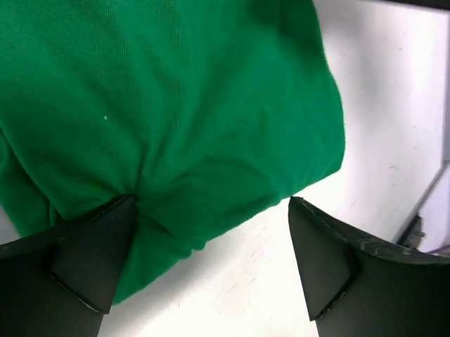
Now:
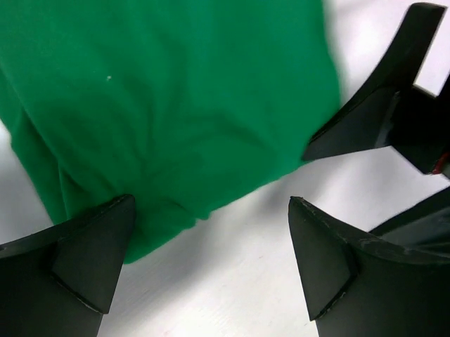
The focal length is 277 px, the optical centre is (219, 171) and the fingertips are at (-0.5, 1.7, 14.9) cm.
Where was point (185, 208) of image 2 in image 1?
[180, 237]
